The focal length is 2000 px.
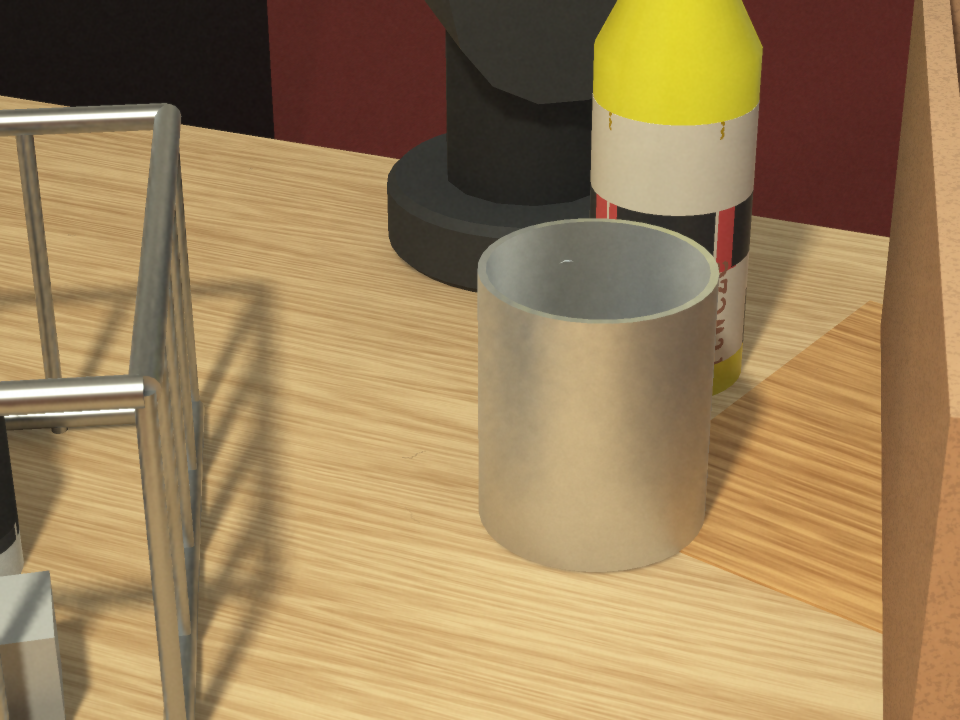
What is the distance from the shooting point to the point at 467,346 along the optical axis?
0.875 m

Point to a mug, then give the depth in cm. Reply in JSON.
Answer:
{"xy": [595, 392], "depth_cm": 68.5}

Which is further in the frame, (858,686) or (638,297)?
(638,297)

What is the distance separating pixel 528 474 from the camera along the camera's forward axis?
2.328 ft

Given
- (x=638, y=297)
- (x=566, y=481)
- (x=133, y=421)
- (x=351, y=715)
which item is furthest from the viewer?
(x=133, y=421)

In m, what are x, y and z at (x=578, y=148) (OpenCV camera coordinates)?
(0.045, -0.097, 0.915)

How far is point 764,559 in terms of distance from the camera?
72.7cm

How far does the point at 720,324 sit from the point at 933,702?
1.049ft

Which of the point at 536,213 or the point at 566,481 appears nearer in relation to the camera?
the point at 566,481

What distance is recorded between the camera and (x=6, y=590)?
2.124 feet

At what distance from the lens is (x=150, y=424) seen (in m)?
0.570

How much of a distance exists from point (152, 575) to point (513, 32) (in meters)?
0.353

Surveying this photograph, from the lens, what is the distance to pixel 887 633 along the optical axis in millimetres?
658

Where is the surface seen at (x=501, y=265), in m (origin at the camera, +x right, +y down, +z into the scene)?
(0.008, -0.035, 0.732)

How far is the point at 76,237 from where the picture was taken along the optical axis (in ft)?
3.199

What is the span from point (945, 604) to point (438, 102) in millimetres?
2918

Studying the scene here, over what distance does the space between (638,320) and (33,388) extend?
0.213 m

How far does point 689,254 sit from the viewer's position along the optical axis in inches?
28.69
